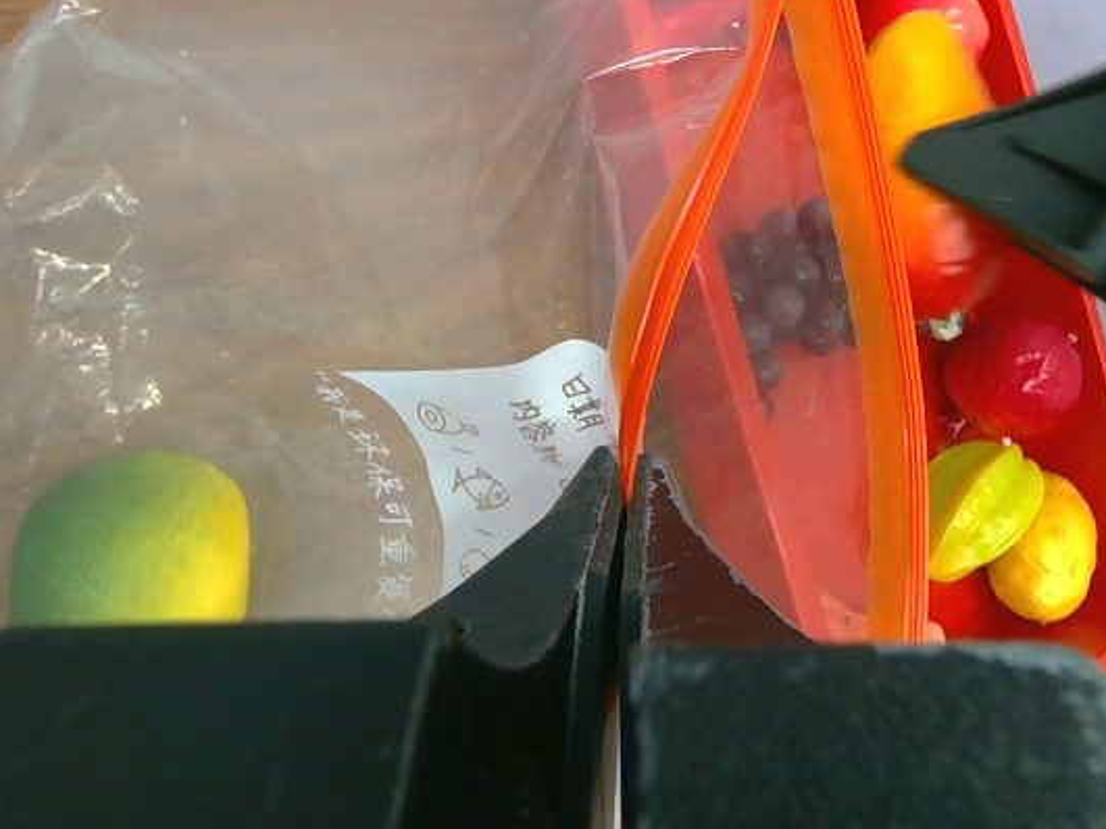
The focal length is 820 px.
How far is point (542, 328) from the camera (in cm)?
36.7
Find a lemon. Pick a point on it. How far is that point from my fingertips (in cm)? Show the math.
Where the fingertips would meet: at (630, 470), depth ≈ 14.8 cm
Lemon: at (1040, 578), depth ≈ 46.9 cm
Forward = object depth − fingertip depth = 46.9 − 14.8 = 32.1 cm
Right of the fingertips ≈ 22.0 cm
Down from the fingertips ≈ 11.6 cm
Total distance = √(forward² + right² + down²) = √(32.1² + 22.0² + 11.6²) = 40.6 cm
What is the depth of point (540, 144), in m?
0.38
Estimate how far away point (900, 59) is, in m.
0.29
